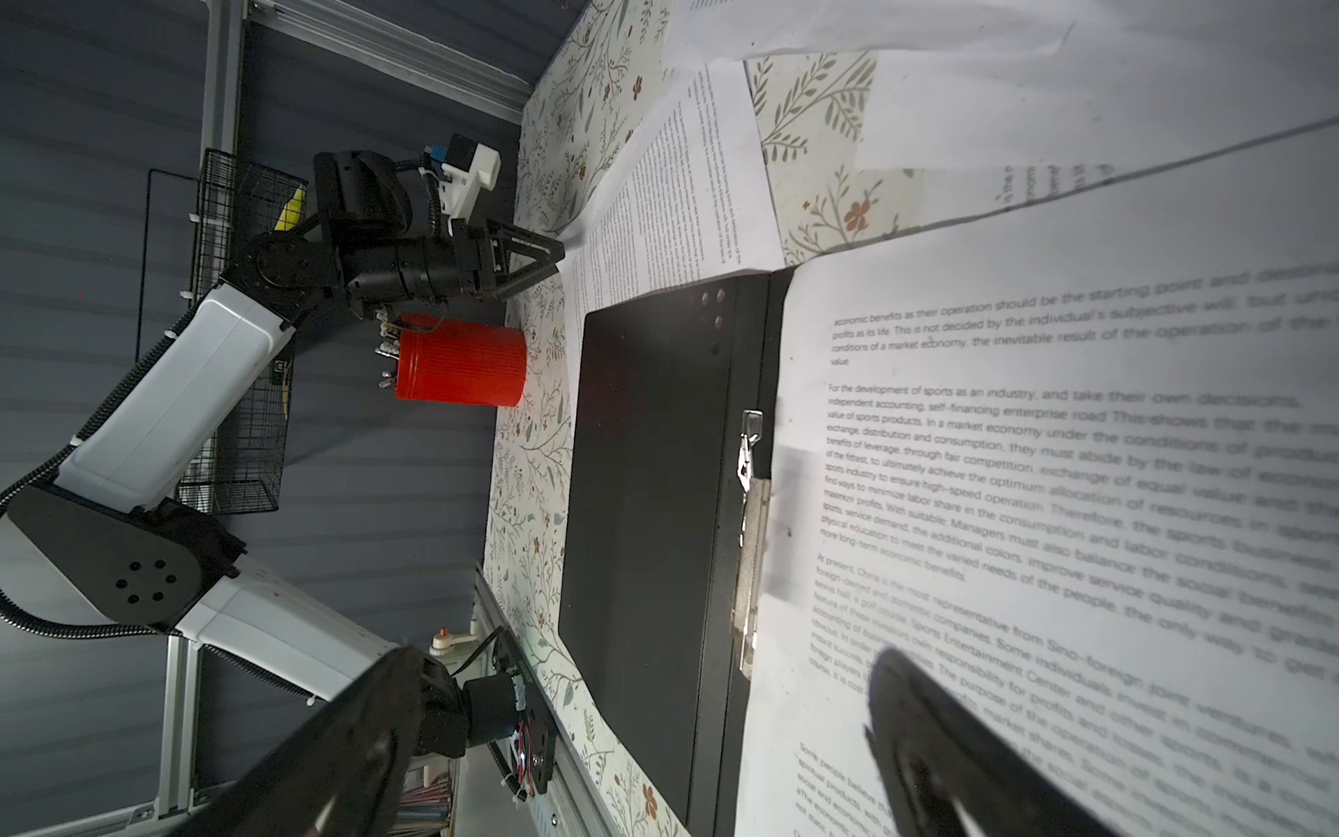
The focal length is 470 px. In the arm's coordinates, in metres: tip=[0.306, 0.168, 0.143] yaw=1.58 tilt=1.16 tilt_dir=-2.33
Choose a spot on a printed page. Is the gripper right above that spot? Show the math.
Printed page: at (1057, 455)
Spot straight below the gripper: (964, 609)
Gap right in the picture: about 0.033 m
Gap up in the picture: about 0.047 m
Picture right, in the arm's axes = (cos(yaw), sin(yaw)) = (cos(1.58), sin(1.58)) = (-0.009, 1.000)
Picture up, in the arm's axes = (-sin(yaw), cos(yaw)) = (-1.000, -0.009)
Move = gap right * picture right + gap up * picture up = 0.033 * (-0.009, 1.000) + 0.047 * (-1.000, -0.009) = (-0.047, 0.033) m
New position = tip + move = (0.306, 0.168) + (-0.047, 0.033) = (0.259, 0.201) m
Distance to move = sqrt((-0.047)^2 + 0.033^2) = 0.057 m
Lined up (within 0.02 m)? 0.057 >= 0.02, so no
